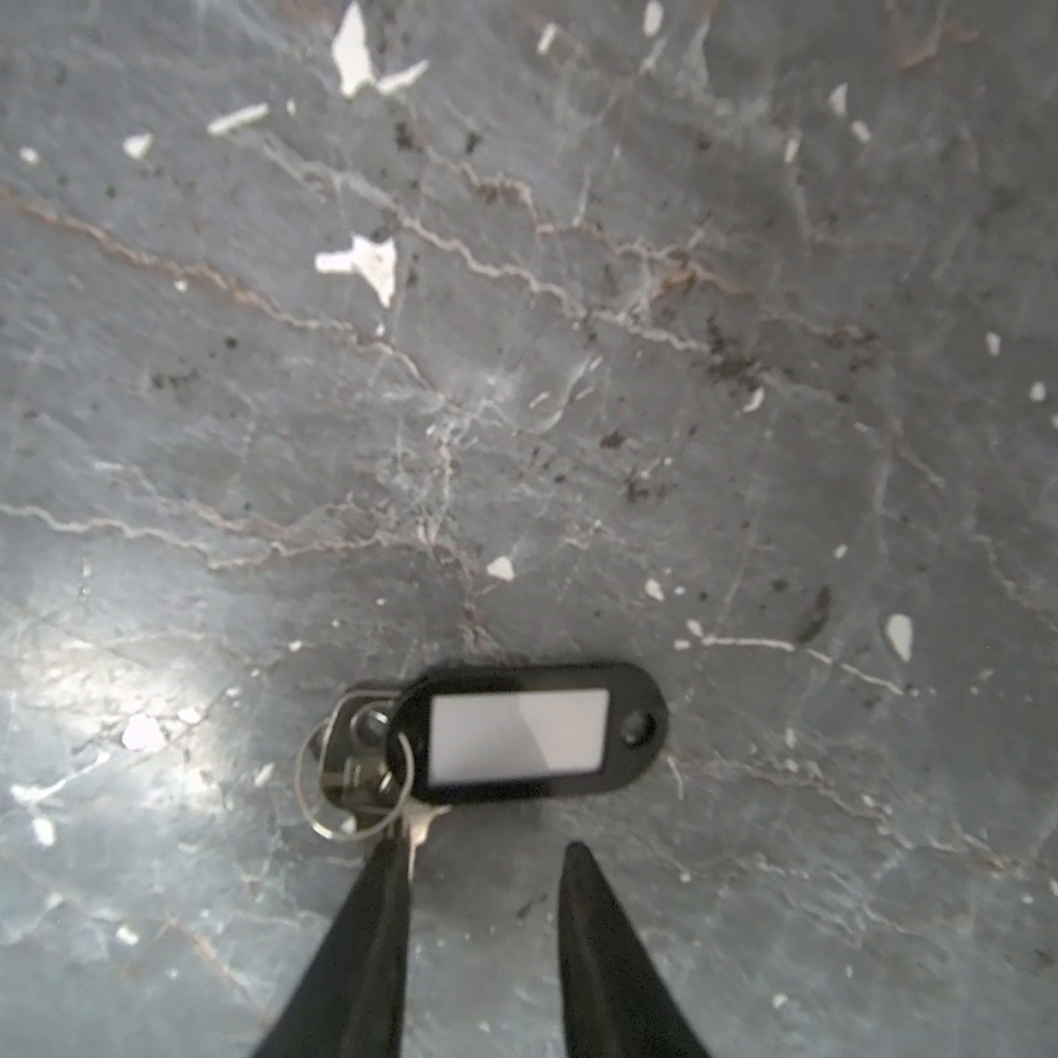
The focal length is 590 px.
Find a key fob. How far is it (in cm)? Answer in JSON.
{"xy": [553, 729], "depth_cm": 10.0}
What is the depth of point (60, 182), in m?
0.074
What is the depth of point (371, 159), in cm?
8.0
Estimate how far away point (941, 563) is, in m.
0.108
